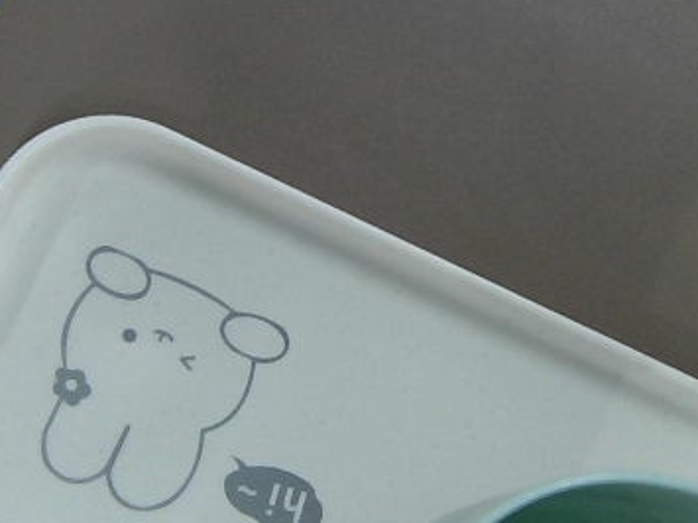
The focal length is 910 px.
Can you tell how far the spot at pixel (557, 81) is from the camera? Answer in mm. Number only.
260

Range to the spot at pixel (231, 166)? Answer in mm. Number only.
243

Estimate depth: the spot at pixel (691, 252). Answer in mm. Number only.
267

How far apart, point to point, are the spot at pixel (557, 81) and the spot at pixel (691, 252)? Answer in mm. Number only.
63

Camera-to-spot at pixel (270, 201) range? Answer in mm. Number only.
248

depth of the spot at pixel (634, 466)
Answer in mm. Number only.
267

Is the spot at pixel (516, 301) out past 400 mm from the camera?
no

